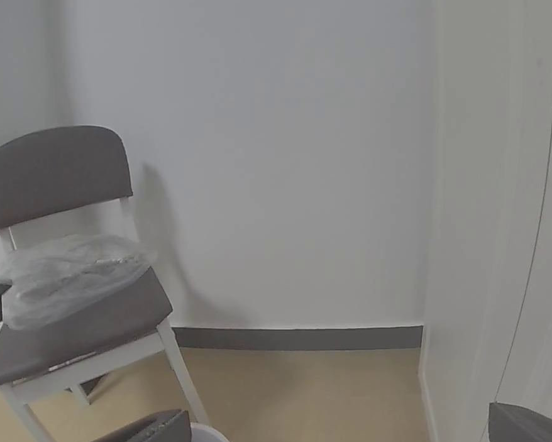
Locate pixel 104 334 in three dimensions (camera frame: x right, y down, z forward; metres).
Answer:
(-0.315, 0.195, 0.543)

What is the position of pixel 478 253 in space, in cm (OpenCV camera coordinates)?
(24.5, 3.7, 34.6)

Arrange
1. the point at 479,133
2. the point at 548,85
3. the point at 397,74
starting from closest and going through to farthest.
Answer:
the point at 548,85 → the point at 479,133 → the point at 397,74

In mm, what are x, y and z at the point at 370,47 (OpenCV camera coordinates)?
(212, -419, 710)

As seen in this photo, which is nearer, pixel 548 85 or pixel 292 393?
pixel 548 85

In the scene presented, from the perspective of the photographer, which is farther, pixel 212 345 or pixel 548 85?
pixel 212 345

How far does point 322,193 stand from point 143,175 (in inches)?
20.88

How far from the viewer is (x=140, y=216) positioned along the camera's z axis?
99.9 centimetres

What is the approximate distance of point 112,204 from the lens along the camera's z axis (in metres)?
1.01

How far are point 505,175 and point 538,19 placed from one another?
0.15 metres

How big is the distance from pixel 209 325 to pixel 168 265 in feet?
0.81

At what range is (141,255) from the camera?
77.8 cm

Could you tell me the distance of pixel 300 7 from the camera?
71.4 centimetres

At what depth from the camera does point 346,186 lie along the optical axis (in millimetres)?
836

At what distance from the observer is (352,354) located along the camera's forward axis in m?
0.98

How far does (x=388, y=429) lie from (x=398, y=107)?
81.4 centimetres

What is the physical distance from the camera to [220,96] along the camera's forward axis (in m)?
0.83

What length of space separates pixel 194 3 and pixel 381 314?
40.18 inches

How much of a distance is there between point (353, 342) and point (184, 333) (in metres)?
0.59

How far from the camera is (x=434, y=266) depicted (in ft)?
1.90

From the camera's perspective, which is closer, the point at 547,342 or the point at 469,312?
the point at 547,342

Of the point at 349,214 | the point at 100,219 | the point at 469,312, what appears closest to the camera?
the point at 469,312

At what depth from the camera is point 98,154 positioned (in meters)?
0.80
